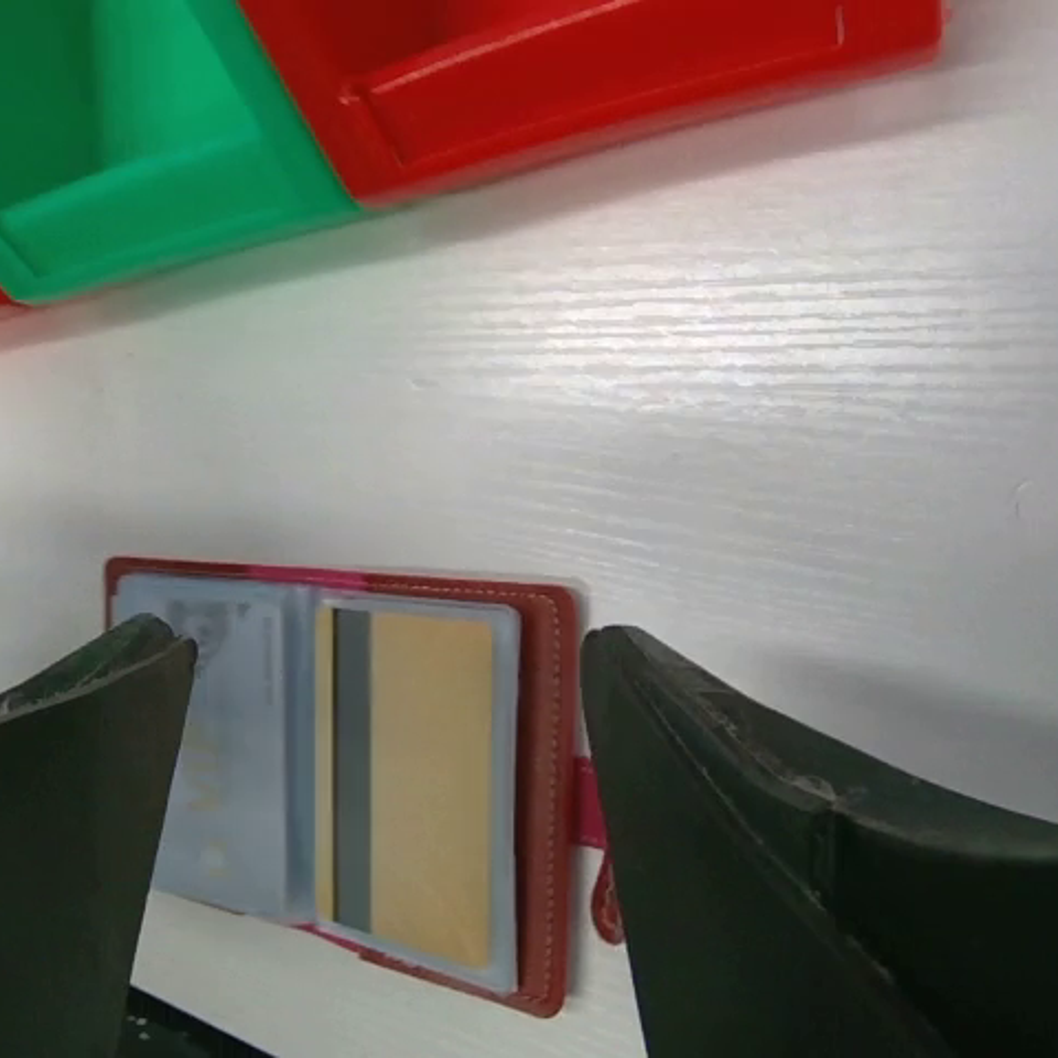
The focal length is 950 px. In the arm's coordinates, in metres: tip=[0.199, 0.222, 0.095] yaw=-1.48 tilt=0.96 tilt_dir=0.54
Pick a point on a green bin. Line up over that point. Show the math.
Green bin: pixel (82, 122)
Spot straight below the gripper: (586, 587)
Offset right in the picture: about -0.159 m
Offset up in the picture: about 0.135 m
Picture right, in the arm's axes = (cos(yaw), sin(yaw)) = (cos(-1.48), sin(-1.48)) = (0.091, -0.996)
Picture up, in the arm's axes = (-sin(yaw), cos(yaw)) = (0.996, 0.091)
Move = offset right * picture right + offset up * picture up = -0.159 * (0.091, -0.996) + 0.135 * (0.996, 0.091) = (0.120, 0.171) m
Target = tip + move = (0.199, 0.222) + (0.120, 0.171) = (0.319, 0.393) m
Length of the move = sqrt(0.120^2 + 0.171^2) = 0.209 m
Already lined up (within 0.02 m)? 0.209 >= 0.02, so no
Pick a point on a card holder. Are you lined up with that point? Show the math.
Card holder: pixel (366, 825)
Spot straight below the gripper: (586, 587)
Offset right in the picture: about -0.056 m
Offset up in the picture: about -0.067 m
Picture right, in the arm's axes = (cos(yaw), sin(yaw)) = (cos(-1.48), sin(-1.48)) = (0.091, -0.996)
Picture up, in the arm's axes = (-sin(yaw), cos(yaw)) = (0.996, 0.091)
Move = offset right * picture right + offset up * picture up = -0.056 * (0.091, -0.996) + (-0.067) * (0.996, 0.091) = (-0.072, 0.050) m
Target = tip + move = (0.199, 0.222) + (-0.072, 0.050) = (0.127, 0.272) m
Length of the move = sqrt((-0.072)^2 + 0.050^2) = 0.088 m
Lined up (within 0.02 m)? 0.088 >= 0.02, so no
